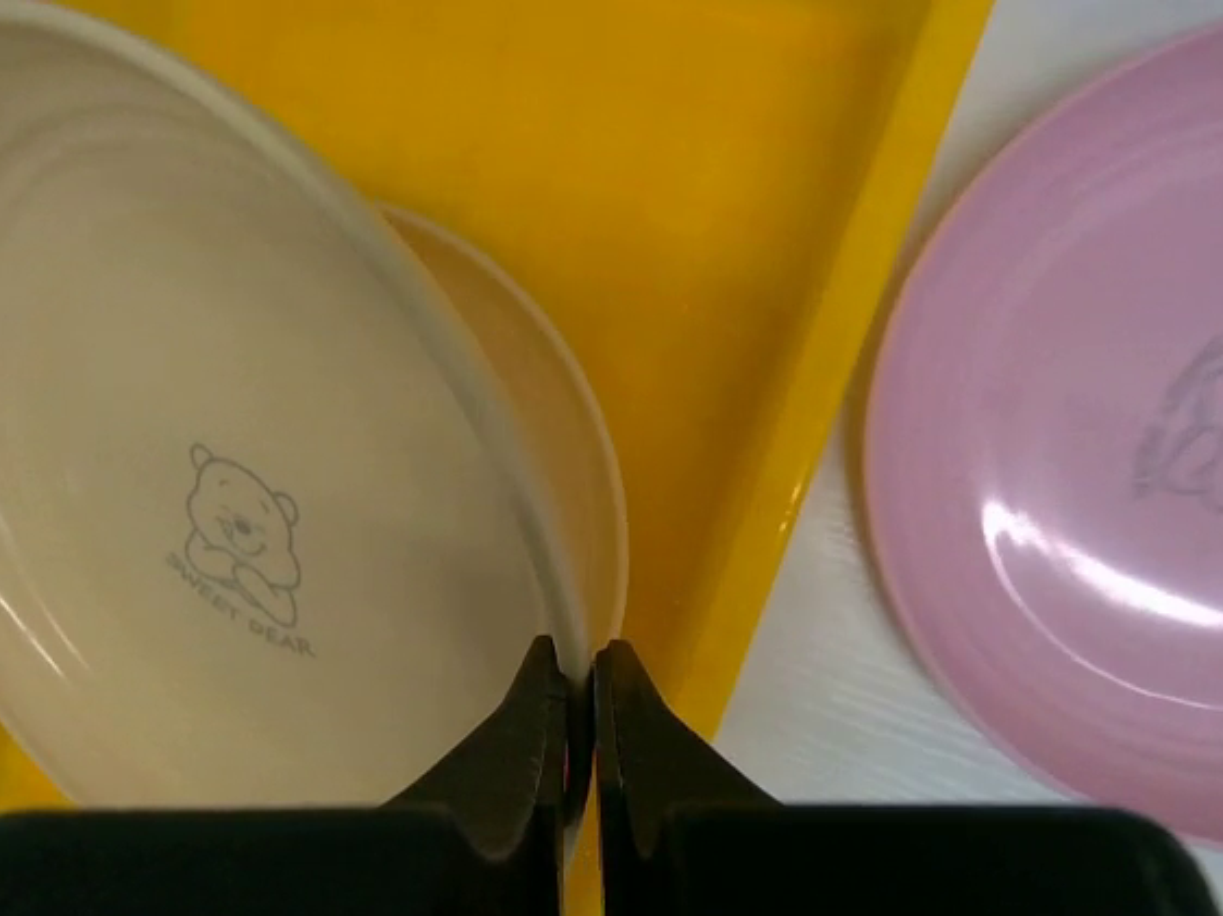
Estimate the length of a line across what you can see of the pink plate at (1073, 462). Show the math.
True size ≈ 17.4 cm
Opposite edges: (1072, 101), (1072, 788)
Size in pixels = 788 − 101 = 687 px
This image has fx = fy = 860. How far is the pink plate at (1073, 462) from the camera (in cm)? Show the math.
Distance from the camera = focal length × true size / size in pixels = 860 × 17.4 / 687 = 21.8 cm
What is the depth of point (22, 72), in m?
0.133
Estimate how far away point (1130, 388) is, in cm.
22.3
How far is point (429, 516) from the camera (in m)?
0.152
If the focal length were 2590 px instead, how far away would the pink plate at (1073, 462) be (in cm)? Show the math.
Distance from the camera = focal length × true size / size in pixels = 2590 × 17.4 / 687 = 65.6 cm
